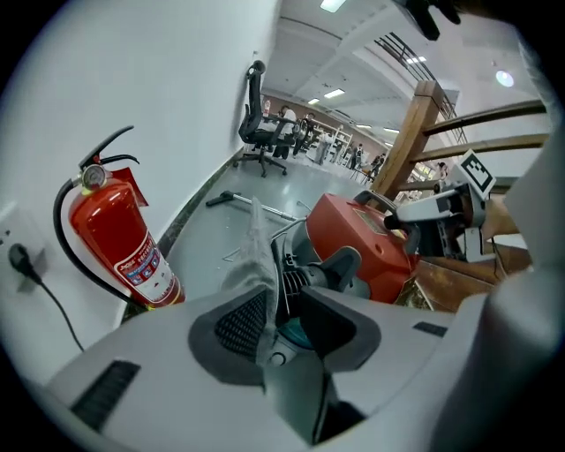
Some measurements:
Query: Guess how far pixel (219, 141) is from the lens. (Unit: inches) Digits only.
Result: 35
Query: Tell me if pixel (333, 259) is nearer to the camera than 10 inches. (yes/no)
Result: yes
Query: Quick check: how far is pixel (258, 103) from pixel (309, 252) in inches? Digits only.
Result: 56
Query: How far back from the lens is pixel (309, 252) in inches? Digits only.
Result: 8
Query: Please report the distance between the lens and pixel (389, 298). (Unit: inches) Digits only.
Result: 5
